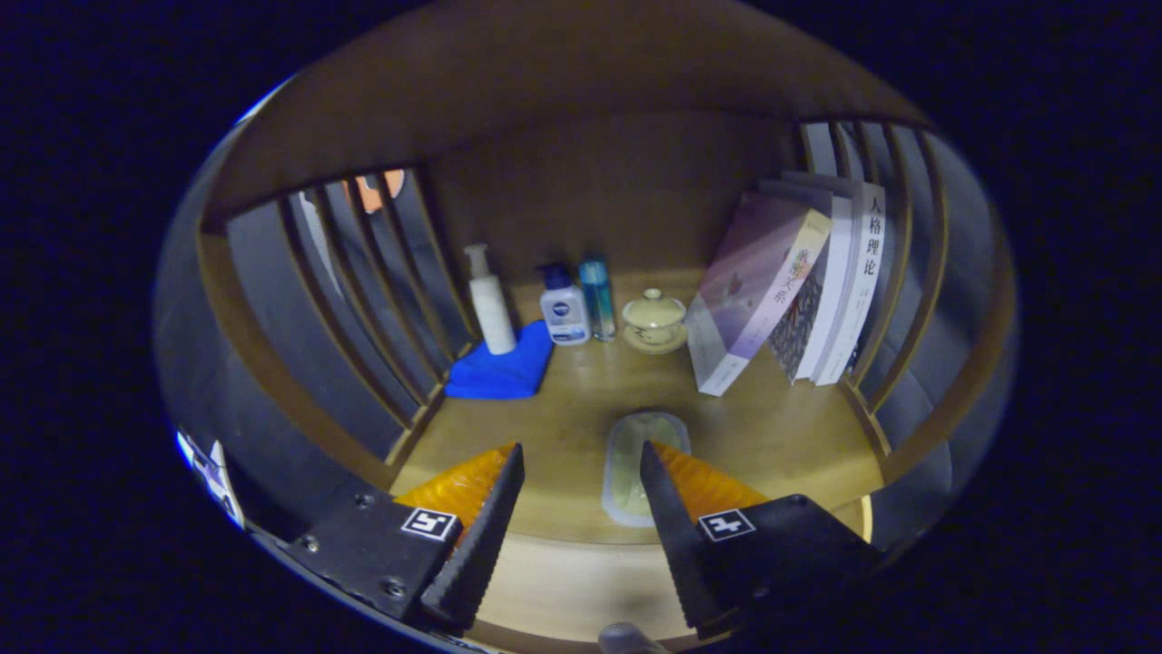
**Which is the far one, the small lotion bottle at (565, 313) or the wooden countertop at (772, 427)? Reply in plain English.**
Seen from the camera, of the small lotion bottle at (565, 313) and the wooden countertop at (772, 427) the further one is the small lotion bottle.

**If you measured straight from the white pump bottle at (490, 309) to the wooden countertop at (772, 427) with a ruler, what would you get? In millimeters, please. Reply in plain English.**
In the real scene, the white pump bottle at (490, 309) and the wooden countertop at (772, 427) are separated by 387 millimeters, point to point.

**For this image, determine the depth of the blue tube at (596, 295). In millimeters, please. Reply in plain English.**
The depth of the blue tube at (596, 295) is 381 millimeters.

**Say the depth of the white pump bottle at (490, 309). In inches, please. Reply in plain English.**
Along the camera's viewing axis, the white pump bottle at (490, 309) is 15.4 inches out.

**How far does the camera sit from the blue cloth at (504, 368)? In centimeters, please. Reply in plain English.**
From the lens, the blue cloth at (504, 368) is about 36.8 centimeters away.

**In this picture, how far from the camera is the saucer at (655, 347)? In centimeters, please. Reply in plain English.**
Relative to the camera, the saucer at (655, 347) sits at a depth of 37.0 centimeters.

